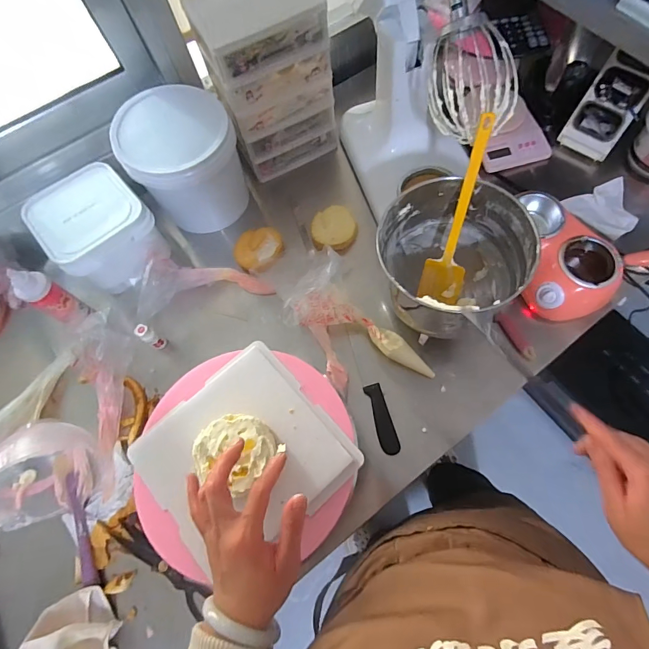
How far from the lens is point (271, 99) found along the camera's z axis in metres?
0.71

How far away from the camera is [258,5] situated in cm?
62.6

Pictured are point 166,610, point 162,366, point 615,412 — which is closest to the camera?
point 166,610

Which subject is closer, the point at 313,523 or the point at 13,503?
the point at 313,523

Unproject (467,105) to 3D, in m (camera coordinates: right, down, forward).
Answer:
(0.202, -0.306, 0.539)

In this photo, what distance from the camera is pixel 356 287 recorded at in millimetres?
803

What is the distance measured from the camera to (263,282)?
0.75 meters

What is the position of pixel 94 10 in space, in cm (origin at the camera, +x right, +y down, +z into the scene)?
(-36.3, -50.2, 65.3)

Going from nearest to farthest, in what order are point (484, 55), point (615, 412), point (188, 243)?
point (484, 55) < point (188, 243) < point (615, 412)

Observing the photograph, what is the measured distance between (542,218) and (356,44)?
0.61m

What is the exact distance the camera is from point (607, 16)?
576mm

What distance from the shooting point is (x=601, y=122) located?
75.9 cm

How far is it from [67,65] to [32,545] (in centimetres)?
157.1

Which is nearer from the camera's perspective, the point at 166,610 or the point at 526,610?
the point at 526,610

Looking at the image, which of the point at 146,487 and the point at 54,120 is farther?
the point at 54,120

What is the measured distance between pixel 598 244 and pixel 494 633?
2.059ft

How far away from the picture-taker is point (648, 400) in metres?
1.10

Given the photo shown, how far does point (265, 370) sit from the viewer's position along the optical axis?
0.59 metres

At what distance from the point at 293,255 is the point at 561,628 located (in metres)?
0.64

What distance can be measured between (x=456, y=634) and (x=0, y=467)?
618 mm

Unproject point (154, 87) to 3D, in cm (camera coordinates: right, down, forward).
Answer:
(-29.7, -42.3, 72.4)

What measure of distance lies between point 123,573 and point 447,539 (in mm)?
488

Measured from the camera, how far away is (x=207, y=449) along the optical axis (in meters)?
0.51
